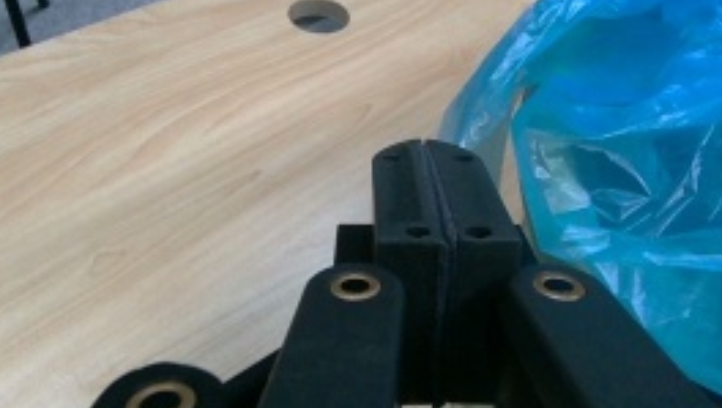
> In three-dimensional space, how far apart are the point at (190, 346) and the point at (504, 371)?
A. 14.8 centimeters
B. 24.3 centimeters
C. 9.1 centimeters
B.
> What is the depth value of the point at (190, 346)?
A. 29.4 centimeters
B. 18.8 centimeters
A.
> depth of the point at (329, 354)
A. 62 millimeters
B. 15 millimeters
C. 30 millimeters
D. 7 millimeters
A.
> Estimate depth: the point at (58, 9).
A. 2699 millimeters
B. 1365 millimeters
B.
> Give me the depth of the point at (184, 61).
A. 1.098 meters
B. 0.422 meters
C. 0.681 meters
B.
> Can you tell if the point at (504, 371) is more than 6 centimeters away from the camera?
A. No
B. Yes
B.
